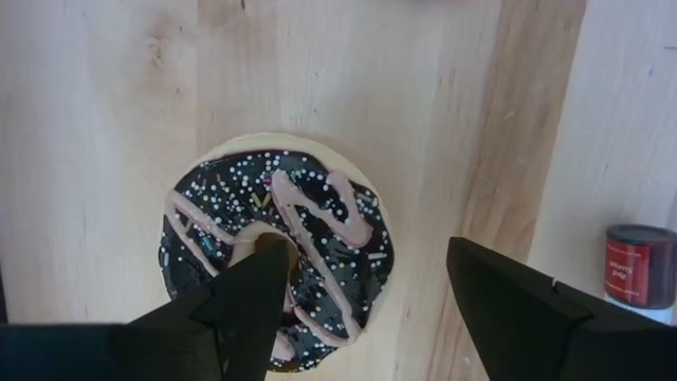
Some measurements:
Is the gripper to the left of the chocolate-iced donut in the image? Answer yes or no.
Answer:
No.
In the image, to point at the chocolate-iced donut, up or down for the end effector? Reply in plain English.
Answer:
Up in the wrist-cam view.
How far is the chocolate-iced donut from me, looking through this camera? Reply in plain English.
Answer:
The camera is 0.099 metres from the chocolate-iced donut.
